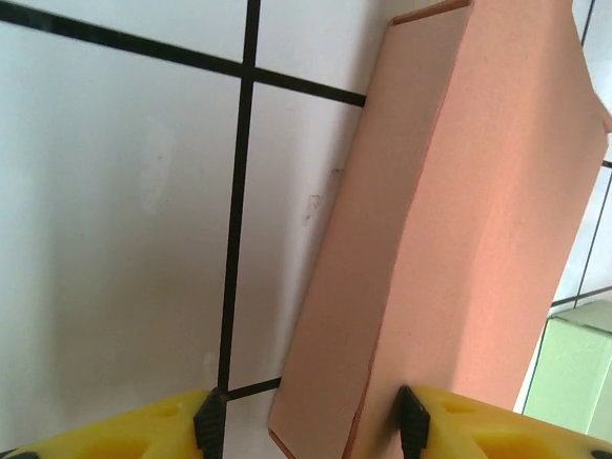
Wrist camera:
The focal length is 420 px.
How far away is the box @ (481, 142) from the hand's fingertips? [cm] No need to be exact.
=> 8 cm
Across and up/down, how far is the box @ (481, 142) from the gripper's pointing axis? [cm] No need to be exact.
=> right 5 cm, up 5 cm
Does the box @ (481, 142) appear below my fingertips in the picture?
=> no
